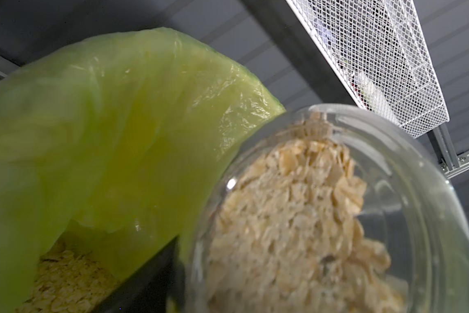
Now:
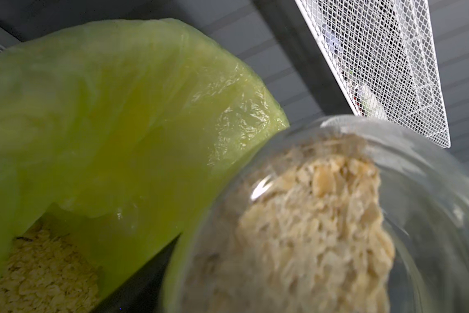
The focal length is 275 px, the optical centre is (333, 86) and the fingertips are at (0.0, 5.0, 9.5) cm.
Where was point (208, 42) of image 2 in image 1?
[202, 47]
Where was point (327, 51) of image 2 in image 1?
[321, 43]
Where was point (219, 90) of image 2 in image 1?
[218, 92]
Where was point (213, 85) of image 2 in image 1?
[211, 88]
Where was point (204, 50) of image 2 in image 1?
[198, 54]
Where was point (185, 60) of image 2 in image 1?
[181, 66]
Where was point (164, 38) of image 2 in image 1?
[158, 46]
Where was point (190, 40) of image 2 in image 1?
[184, 46]
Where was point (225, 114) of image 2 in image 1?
[227, 115]
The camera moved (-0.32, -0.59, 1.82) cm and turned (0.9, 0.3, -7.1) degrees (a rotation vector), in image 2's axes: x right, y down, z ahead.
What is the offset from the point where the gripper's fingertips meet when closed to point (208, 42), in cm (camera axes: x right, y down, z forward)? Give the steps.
Match in image 1: (202, 47)
Lens distortion: small
Without the rotation = (202, 47) rotated by (-0.9, -0.3, 7.1) degrees = (206, 35)
Parallax in y = 35 - 42 = -7 px, too small to triangulate
Depth by eye ≈ 20.2 cm
Right of the camera ≈ -9.2 cm
Down from the camera ≈ -3.0 cm
Offset = (right, down, depth) - fingertips = (-9.2, -3.0, 20.2) - (0.0, 5.0, 9.5) = (-9.2, -8.0, 10.7) cm
Would the fingertips close on that exact spot? no
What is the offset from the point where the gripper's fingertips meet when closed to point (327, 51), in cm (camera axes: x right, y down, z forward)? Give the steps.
Match in image 1: (321, 43)
Lens distortion: small
Without the rotation = (321, 43) rotated by (-0.9, -0.3, 7.1) degrees = (325, 46)
Parallax in y = 46 - 51 = -5 px, too small to triangulate
Depth by eye ≈ 26.9 cm
Right of the camera ≈ -0.6 cm
Down from the camera ≈ -3.2 cm
Offset = (right, down, depth) - fingertips = (-0.6, -3.2, 26.9) - (0.0, 5.0, 9.5) = (-0.6, -8.2, 17.4) cm
Would the fingertips close on that exact spot? no
